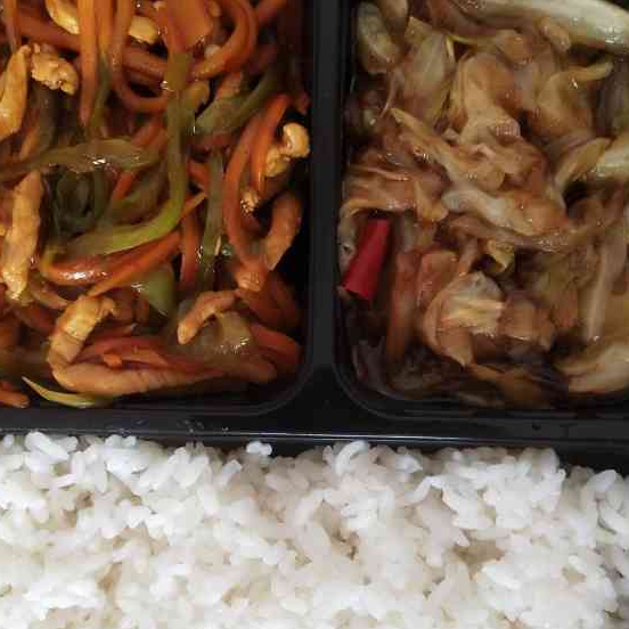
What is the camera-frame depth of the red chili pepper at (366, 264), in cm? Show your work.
Opposite edges: (382, 216), (355, 298)
Physical span across the line of sight ≈ 2.2 cm
Apparent span = √((382 − 355)² + (298 − 216)²) = 86 px
Focal length ≈ 920 px
Distance from the camera = focal length × physical span ÷ apparent span = 920 × 2.2 ÷ 86 = 23.5 cm
